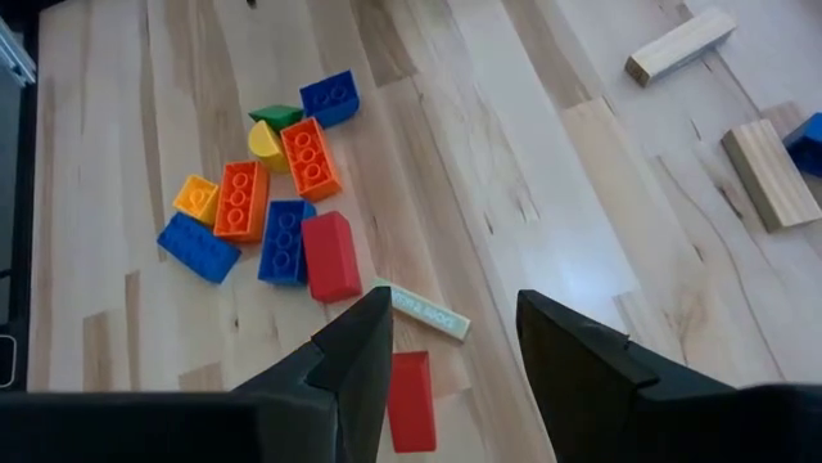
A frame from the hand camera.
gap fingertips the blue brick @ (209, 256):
28 cm.
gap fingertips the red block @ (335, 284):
20 cm.
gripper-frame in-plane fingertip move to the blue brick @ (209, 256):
18 cm to the left / 8 cm down.
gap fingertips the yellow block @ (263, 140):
29 cm.
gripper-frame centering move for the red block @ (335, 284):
7 cm to the left / 8 cm down.
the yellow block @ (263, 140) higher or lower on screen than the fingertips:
Higher.
